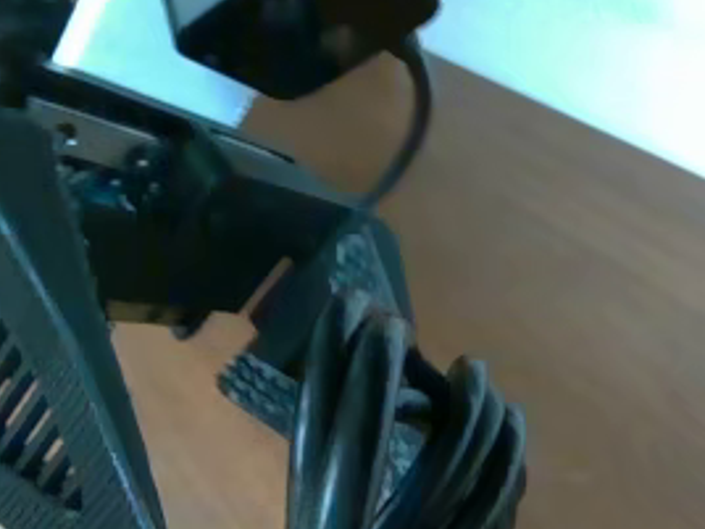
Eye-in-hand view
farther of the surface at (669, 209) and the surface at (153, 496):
the surface at (669, 209)
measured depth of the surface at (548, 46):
0.903 meters
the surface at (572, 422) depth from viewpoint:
0.554 meters
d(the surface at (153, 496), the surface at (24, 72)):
0.088 meters
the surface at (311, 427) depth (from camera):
0.095 meters
